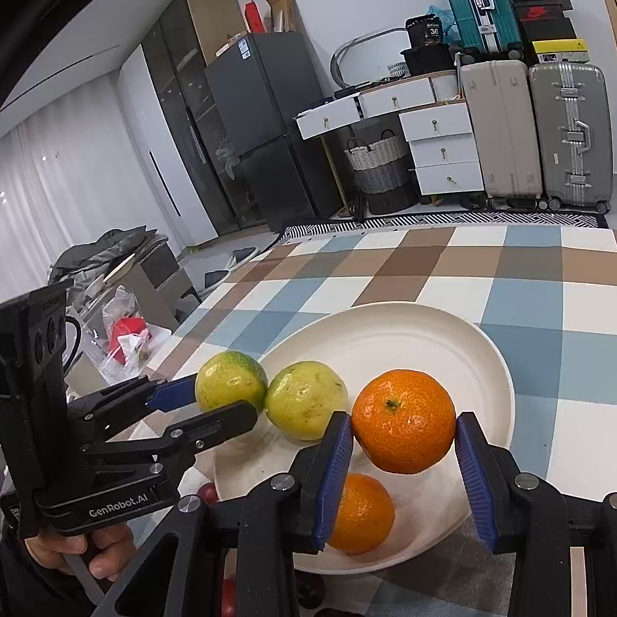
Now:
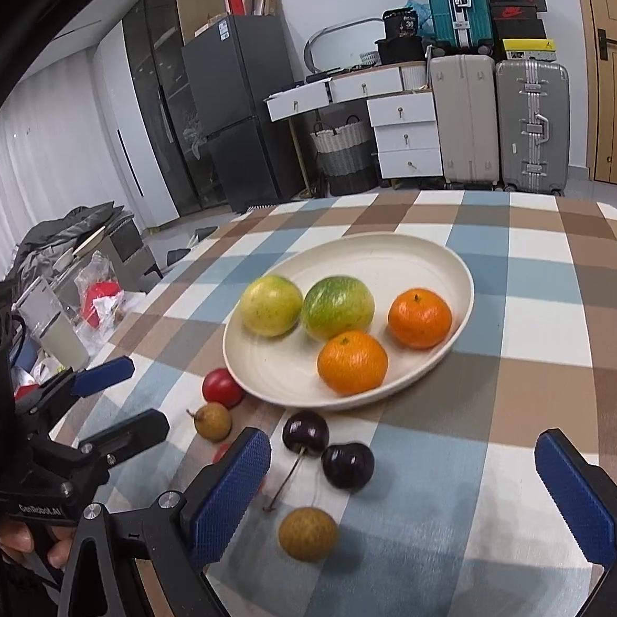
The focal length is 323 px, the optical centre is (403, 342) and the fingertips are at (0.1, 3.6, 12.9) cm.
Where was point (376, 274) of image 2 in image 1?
[397, 357]
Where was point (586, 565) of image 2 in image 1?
out of view
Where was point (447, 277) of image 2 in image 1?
[481, 369]
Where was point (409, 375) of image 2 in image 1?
[426, 533]
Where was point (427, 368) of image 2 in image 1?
[447, 526]
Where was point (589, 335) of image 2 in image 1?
out of view
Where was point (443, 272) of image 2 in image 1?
[476, 362]
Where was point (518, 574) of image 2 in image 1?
out of view
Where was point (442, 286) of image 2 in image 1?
[475, 382]
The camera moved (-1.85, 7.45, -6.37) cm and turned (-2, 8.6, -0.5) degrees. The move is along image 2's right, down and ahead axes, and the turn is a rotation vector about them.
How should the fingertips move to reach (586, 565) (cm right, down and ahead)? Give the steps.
Match in image 1: out of view, so can't triangulate
Depth by eye ≈ 12.4 cm
Right of the camera ≈ 10.1 cm
Down from the camera ≈ 12.3 cm
From the fingertips = (right, down, depth) − fingertips = (10.1, 12.3, 12.4) − (0.1, 3.6, 12.9) = (10.0, 8.7, -0.5) cm
Between the fingers? no
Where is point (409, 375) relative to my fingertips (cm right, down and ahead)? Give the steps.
Match in image 1: (426, 533)
Lens distortion: too large to triangulate
Depth by eye ≈ 19.8 cm
Right of the camera = (x − centre x) × depth ÷ focal length = (409 − 403) × 19.8 ÷ 323 = 0.4 cm
Down from the camera = (y − centre y) × depth ÷ focal length = (375 − 342) × 19.8 ÷ 323 = 2.0 cm
From the fingertips = (right, down, depth) − fingertips = (0.4, 2.0, 19.8) − (0.1, 3.6, 12.9) = (0.3, -1.6, 6.9) cm
Between the fingers? no
